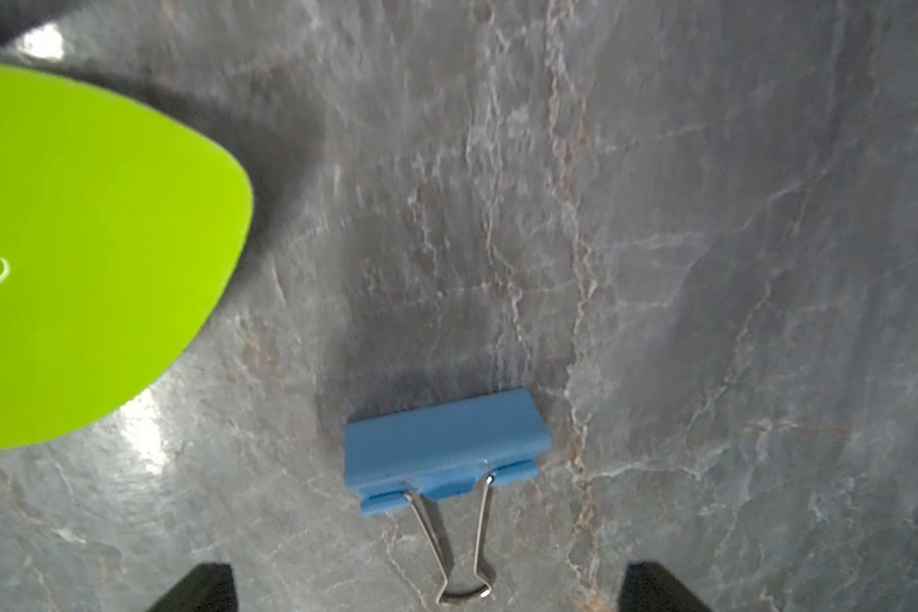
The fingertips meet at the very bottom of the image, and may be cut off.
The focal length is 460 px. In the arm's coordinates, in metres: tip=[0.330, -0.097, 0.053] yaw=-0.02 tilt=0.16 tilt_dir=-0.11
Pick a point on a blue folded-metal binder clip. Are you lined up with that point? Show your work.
Blue folded-metal binder clip: pixel (425, 453)
Spot straight below the gripper: (404, 487)
Offset right in the picture ≈ 0.005 m
Offset up in the picture ≈ 0.010 m
Picture right, in the arm's axes = (cos(yaw), sin(yaw)) = (cos(-0.02), sin(-0.02)) = (1.000, -0.020)
Picture up, in the arm's axes = (-sin(yaw), cos(yaw)) = (0.020, 1.000)
Move = offset right * picture right + offset up * picture up = 0.005 * (1.000, -0.020) + 0.010 * (0.020, 1.000) = (0.005, 0.010) m
Target = tip + move = (0.330, -0.097) + (0.005, 0.010) = (0.335, -0.087) m
Length of the move = sqrt(0.005^2 + 0.010^2) = 0.011 m
Lined up (within 0.02 m)? 0.011 < 0.02, so yes
